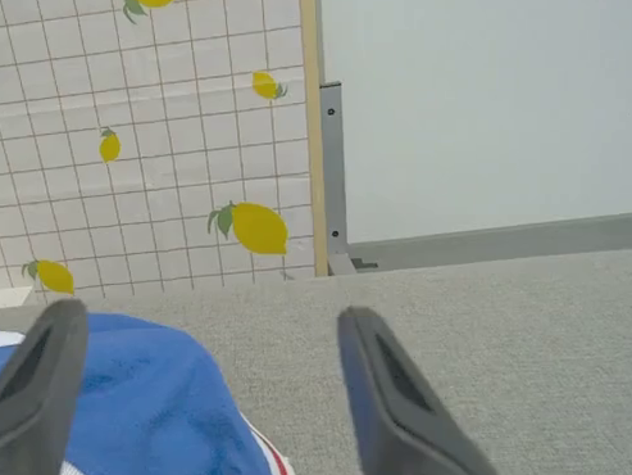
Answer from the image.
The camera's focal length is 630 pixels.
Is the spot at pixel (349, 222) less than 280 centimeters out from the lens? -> yes
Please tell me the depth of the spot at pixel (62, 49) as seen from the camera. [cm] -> Somewhere near 77.7 centimeters.
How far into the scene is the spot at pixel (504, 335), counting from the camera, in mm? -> Maybe 377 millimeters.
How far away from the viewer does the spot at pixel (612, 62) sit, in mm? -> The spot at pixel (612, 62) sits about 1060 millimeters away.
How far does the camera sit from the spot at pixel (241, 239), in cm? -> The camera is 90.9 centimeters from the spot at pixel (241, 239).
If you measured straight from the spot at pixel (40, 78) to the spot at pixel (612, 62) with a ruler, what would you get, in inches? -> My estimate is 33.1 inches.
